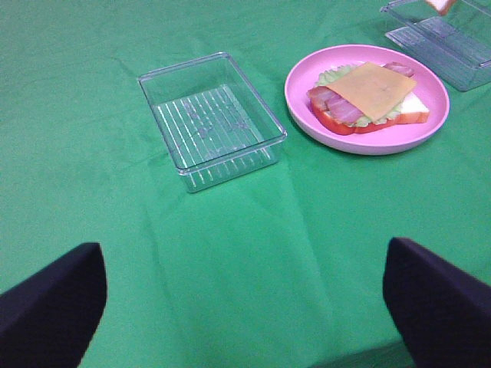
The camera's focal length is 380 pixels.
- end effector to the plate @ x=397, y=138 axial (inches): 14.0
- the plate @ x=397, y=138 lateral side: right
